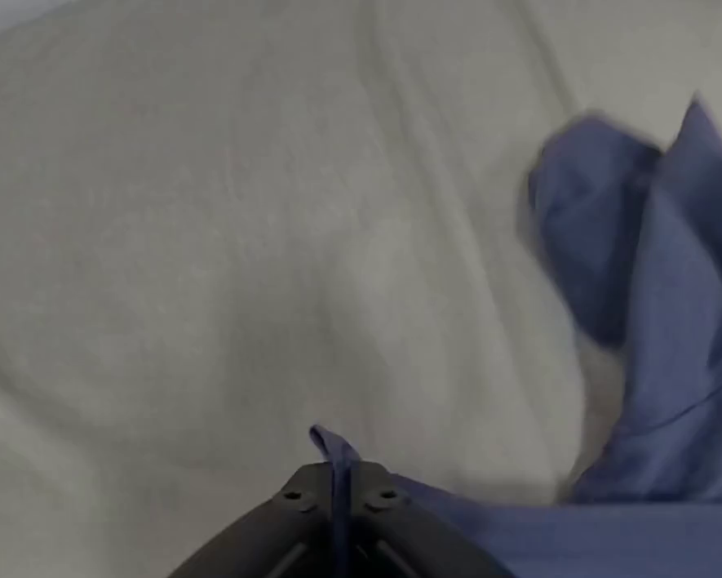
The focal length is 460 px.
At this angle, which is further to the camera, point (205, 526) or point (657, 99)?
point (657, 99)

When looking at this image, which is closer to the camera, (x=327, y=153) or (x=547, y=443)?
(x=547, y=443)

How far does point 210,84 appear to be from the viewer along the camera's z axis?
0.29 m

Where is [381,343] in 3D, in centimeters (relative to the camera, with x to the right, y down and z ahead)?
(0.7, 2.0, 16.8)

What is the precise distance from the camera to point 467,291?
0.596 ft

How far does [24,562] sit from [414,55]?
1.189ft

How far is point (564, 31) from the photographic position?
0.34 metres

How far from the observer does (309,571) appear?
7.6cm

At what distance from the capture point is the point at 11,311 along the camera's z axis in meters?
0.17

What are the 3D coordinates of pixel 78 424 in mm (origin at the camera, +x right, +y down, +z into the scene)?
(-102, 51, 145)

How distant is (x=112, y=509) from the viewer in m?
0.13

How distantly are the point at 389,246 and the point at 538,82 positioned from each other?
0.19m

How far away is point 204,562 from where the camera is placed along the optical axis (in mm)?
67

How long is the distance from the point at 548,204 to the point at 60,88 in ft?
1.26

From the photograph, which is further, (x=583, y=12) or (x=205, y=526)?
(x=583, y=12)

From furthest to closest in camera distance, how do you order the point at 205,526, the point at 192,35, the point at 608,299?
1. the point at 192,35
2. the point at 608,299
3. the point at 205,526

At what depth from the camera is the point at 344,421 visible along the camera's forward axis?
0.494ft

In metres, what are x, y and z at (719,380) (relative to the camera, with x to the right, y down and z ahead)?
(0.123, 0.033, 0.128)

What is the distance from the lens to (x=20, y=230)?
205 millimetres

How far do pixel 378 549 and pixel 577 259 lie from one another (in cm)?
14.8

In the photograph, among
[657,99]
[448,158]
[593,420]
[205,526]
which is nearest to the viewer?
[205,526]

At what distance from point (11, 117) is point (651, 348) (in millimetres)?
443

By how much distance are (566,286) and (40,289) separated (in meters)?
0.23
